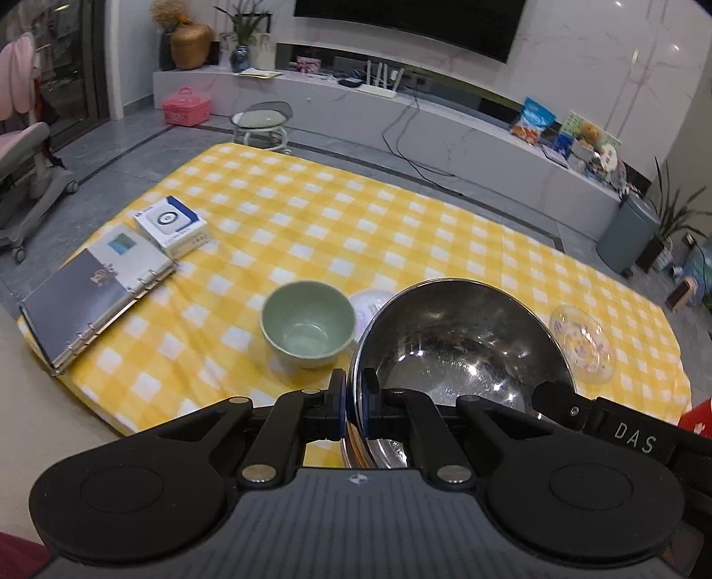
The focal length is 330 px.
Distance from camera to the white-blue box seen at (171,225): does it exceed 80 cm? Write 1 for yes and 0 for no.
0
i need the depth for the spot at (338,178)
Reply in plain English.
Looks like 62.3 cm.
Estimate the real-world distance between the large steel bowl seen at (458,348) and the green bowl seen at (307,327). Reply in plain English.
approx 21.5 cm
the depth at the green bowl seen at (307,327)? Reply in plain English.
Estimated at 37.0 cm.
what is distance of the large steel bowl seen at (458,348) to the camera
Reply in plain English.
18.8 cm.
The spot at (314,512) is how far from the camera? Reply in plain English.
4.9 cm from the camera.
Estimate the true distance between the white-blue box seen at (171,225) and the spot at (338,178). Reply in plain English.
Roughly 33.6 cm.
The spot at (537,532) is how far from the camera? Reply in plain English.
Estimated at 3.9 cm.
